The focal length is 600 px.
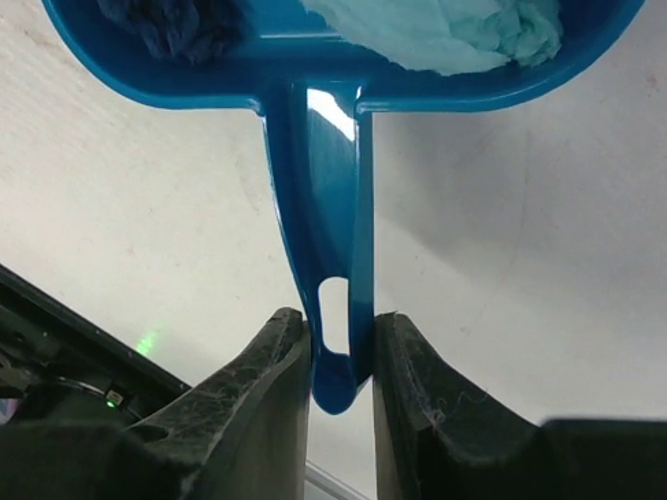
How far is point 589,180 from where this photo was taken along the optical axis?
0.152 m

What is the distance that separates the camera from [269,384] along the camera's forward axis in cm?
9.2

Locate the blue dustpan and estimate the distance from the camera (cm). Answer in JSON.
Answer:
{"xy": [325, 76], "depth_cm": 12.0}

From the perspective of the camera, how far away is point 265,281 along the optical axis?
0.214 metres

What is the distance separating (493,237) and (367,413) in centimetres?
11.7

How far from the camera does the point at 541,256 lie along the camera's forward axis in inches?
6.80

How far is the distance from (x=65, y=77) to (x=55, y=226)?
6.9cm

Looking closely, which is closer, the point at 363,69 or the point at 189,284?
the point at 363,69

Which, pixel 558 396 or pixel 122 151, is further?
pixel 558 396

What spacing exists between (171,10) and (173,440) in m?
0.093

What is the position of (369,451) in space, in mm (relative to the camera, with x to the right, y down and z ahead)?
(17, 95, 280)

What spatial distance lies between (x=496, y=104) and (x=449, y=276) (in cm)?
8.6

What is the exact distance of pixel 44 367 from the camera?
295mm

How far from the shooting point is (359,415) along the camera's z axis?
0.260m

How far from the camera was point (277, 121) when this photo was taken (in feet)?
0.396

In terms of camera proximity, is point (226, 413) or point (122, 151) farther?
point (122, 151)

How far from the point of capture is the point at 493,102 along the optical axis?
0.358ft

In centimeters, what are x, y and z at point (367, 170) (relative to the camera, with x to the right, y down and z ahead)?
(0.7, -1.6, 12.2)
